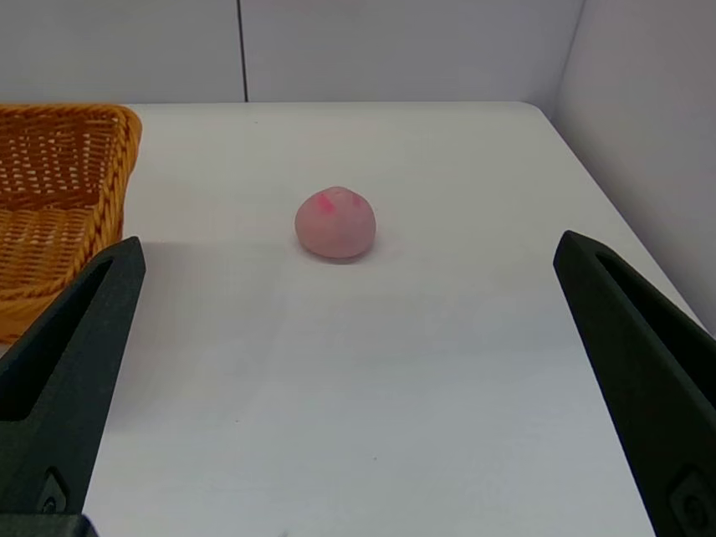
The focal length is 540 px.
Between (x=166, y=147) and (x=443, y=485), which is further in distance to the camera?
(x=166, y=147)

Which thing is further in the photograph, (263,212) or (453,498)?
(263,212)

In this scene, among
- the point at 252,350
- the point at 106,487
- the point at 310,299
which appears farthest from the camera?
the point at 310,299

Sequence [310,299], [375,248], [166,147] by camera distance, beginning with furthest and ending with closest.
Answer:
[166,147] → [375,248] → [310,299]

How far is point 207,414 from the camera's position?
304 millimetres

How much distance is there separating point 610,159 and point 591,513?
15.12 inches

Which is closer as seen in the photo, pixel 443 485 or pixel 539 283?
pixel 443 485

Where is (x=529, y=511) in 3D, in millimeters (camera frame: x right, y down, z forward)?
(84, 120, 274)

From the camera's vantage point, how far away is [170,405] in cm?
30.6

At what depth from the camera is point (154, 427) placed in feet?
0.964

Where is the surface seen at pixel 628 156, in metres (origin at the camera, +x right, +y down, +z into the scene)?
(0.244, -0.102, 0.522)

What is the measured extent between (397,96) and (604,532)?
533 mm

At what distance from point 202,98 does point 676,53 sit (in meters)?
0.486

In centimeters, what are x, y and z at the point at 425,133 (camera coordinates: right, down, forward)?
(7.2, -14.9, 61.0)

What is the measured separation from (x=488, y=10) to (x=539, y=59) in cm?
9.0

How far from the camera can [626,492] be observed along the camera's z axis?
28.7 centimetres

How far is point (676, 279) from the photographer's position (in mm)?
445

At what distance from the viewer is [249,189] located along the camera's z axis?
19.73 inches

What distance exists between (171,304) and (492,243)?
0.843 ft

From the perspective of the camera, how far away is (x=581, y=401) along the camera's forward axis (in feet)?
1.085

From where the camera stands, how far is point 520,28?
0.633 m

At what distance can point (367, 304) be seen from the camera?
1.265 ft

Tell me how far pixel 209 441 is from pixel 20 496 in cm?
23.9
